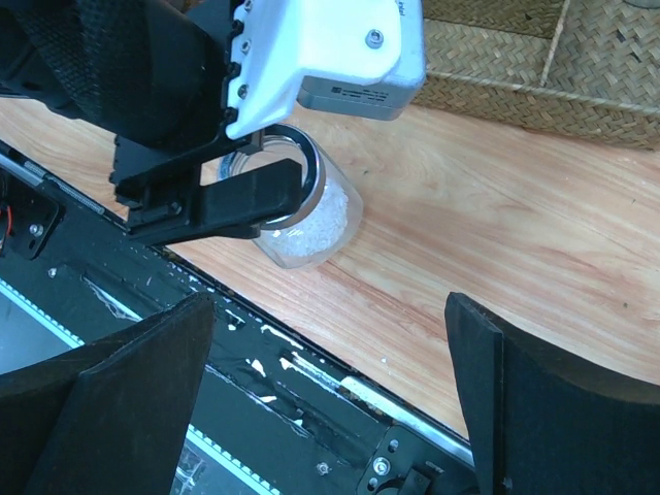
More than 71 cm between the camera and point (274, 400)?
Nope

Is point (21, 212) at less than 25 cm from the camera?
Nope

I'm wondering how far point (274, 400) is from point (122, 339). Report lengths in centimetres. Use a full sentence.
Measured point to point, point (122, 339) and point (274, 400) are 31.5 cm apart.

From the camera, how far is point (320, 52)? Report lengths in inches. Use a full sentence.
The camera sees point (320, 52) at a depth of 5.5 in.

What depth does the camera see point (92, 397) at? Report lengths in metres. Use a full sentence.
Along the camera's viewing axis, point (92, 397) is 0.081 m out.

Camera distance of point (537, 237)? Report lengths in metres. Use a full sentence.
Measured from the camera, point (537, 237) is 0.352 m away.

